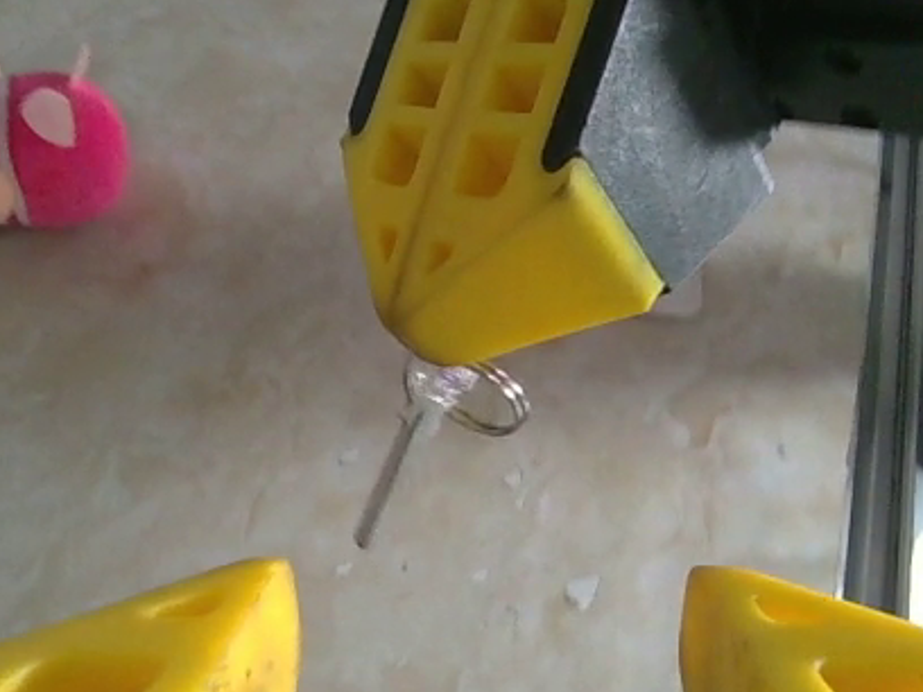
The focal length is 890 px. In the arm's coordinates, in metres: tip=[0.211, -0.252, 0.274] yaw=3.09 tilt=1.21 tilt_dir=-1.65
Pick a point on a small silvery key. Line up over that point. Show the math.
Small silvery key: at (435, 390)
Spot straight below the gripper: below the picture
Error right in the picture: about -0.007 m
Error up in the picture: about 0.051 m
Picture right, in the arm's axes = (cos(yaw), sin(yaw)) = (cos(3.09), sin(3.09)) = (-0.999, 0.052)
Picture up, in the arm's axes = (-sin(yaw), cos(yaw)) = (-0.052, -0.999)
Move = error right * picture right + error up * picture up = -0.007 * (-0.999, 0.052) + 0.051 * (-0.052, -0.999) = (0.004, -0.051) m
Target = tip + move = (0.211, -0.252) + (0.004, -0.051) = (0.215, -0.303) m
Distance to move = sqrt(0.004^2 + (-0.051)^2) = 0.051 m
Lined up before moving (within 0.02 m)? 0.051 >= 0.02, so no
